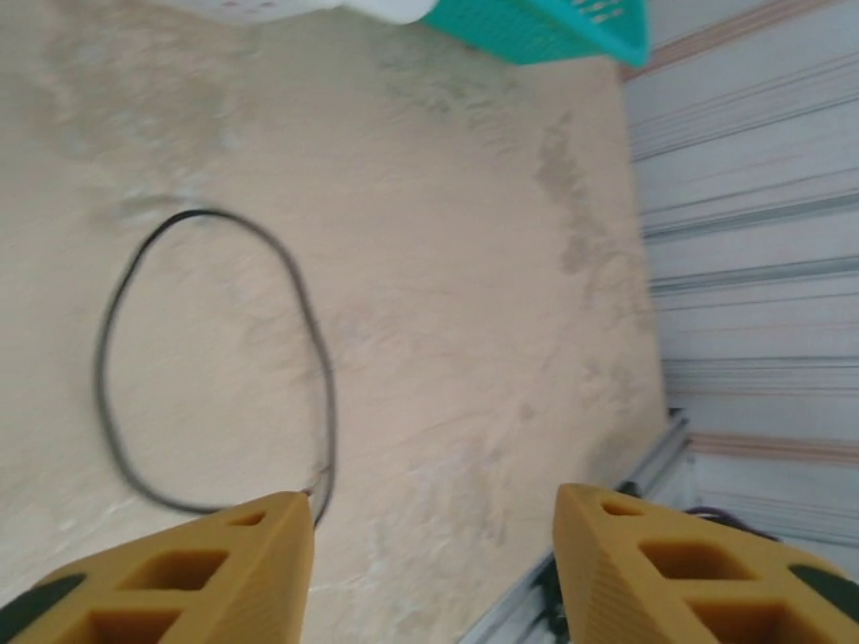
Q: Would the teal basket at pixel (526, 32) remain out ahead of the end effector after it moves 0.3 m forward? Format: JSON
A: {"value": true}
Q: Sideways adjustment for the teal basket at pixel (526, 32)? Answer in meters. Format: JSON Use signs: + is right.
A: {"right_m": 0.070}
